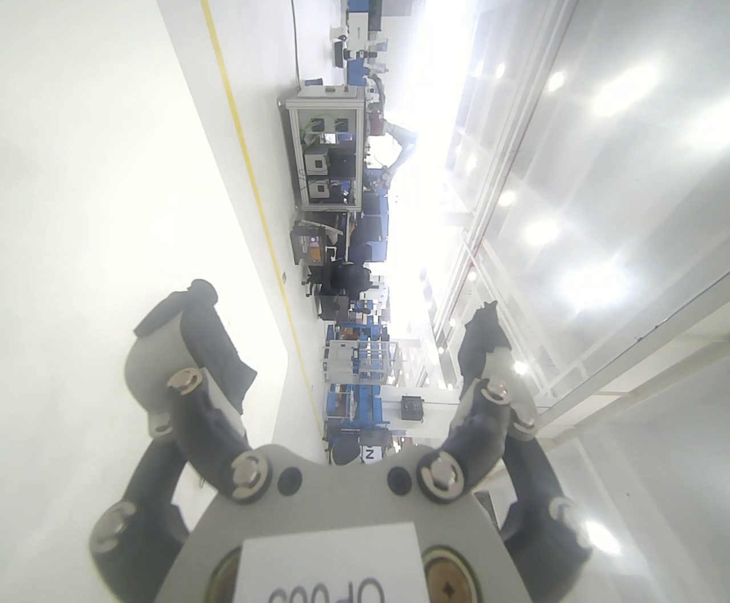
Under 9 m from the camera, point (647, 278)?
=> Yes.
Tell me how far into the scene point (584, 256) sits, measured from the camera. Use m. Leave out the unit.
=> 4.65
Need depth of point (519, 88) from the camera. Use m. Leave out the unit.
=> 5.59
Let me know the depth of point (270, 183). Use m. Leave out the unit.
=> 2.52
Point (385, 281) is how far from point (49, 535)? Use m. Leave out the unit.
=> 5.24
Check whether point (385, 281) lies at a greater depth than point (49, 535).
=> Yes.
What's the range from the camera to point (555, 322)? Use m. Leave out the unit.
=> 5.31
